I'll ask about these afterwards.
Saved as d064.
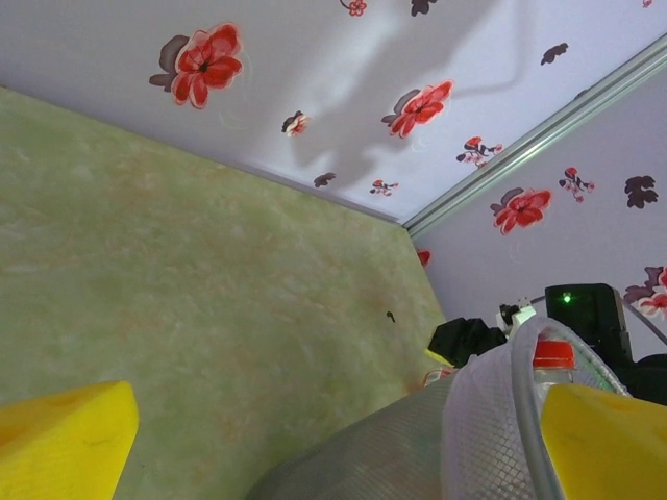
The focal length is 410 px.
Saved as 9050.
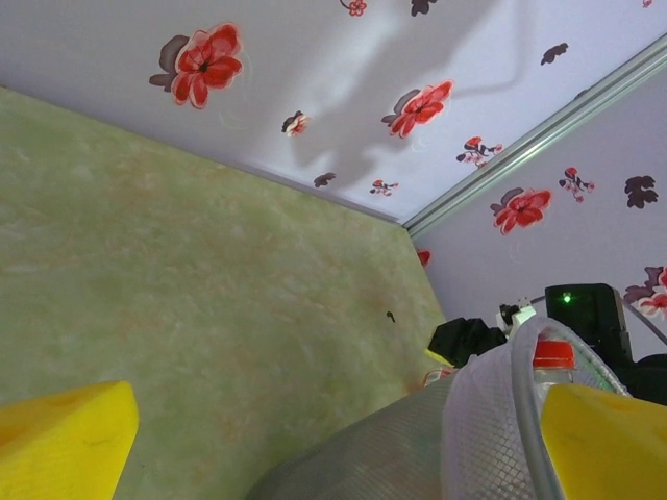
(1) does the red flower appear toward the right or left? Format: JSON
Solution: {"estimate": "left"}
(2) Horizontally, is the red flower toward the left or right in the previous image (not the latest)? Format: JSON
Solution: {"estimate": "left"}
